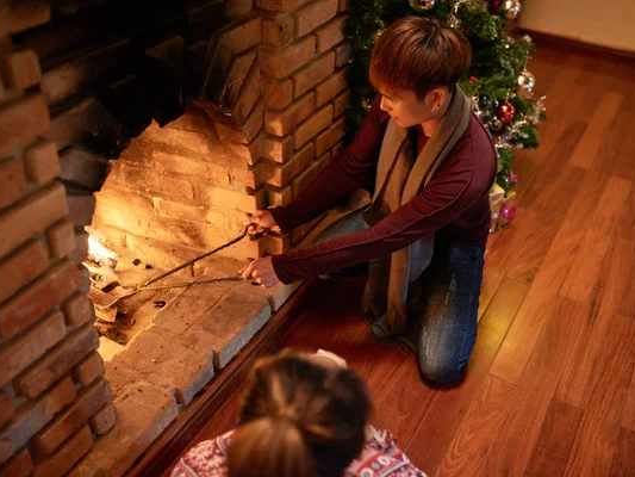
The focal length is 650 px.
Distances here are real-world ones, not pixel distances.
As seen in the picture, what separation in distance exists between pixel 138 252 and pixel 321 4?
98cm

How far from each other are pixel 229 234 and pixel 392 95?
69cm

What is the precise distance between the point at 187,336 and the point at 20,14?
38.9 inches

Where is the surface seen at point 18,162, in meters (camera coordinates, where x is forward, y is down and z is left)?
(1.02, -0.12, 0.46)

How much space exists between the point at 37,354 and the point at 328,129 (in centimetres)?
109

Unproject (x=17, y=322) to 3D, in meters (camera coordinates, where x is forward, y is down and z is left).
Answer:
(1.13, 0.14, 0.51)

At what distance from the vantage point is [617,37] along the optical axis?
366 centimetres

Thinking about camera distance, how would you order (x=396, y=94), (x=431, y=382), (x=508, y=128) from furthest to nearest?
1. (x=508, y=128)
2. (x=431, y=382)
3. (x=396, y=94)

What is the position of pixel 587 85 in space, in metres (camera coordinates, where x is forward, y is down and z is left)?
(3.42, -0.81, -1.43)

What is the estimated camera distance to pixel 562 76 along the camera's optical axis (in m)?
3.50

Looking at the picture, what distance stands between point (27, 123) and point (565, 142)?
2511 mm

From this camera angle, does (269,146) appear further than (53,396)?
Yes

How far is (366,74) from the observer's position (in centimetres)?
193

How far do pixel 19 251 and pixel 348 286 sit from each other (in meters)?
1.22

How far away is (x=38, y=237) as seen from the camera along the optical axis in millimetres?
1134

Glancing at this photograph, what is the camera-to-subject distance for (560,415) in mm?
1759

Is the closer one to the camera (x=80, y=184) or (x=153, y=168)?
(x=80, y=184)

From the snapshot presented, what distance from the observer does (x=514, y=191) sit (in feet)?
8.25

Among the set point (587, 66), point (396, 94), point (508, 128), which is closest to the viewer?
point (396, 94)

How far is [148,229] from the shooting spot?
207 centimetres

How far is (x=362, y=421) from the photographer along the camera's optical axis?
3.02ft

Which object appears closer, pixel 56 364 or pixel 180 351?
pixel 56 364

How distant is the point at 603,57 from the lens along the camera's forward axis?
3699mm
